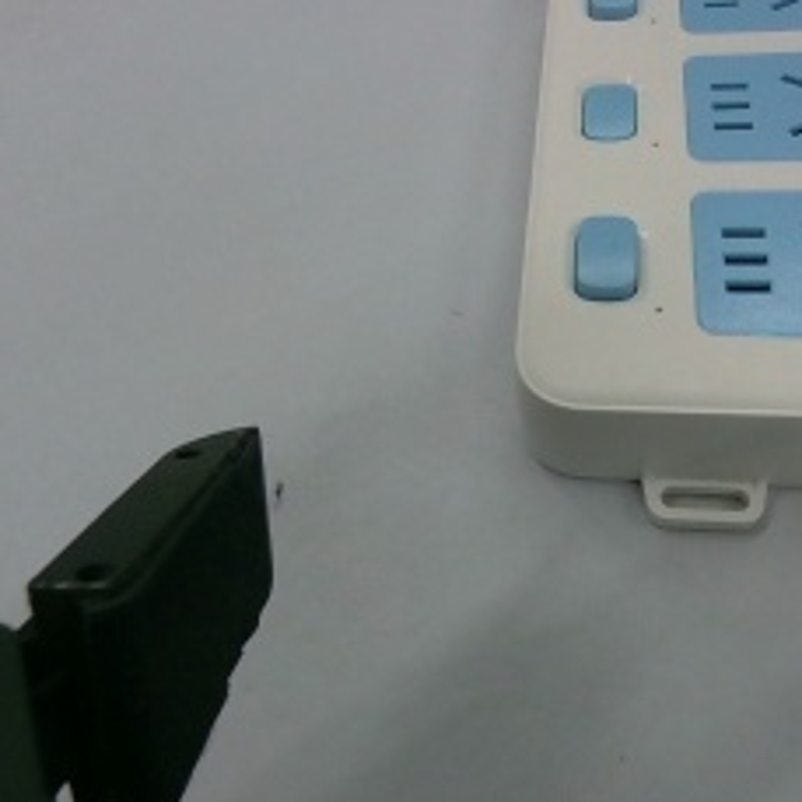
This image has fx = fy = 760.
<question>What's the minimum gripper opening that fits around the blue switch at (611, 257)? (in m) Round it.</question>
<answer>approx. 0.01 metres</answer>
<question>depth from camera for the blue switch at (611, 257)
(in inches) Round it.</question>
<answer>approx. 6 inches</answer>
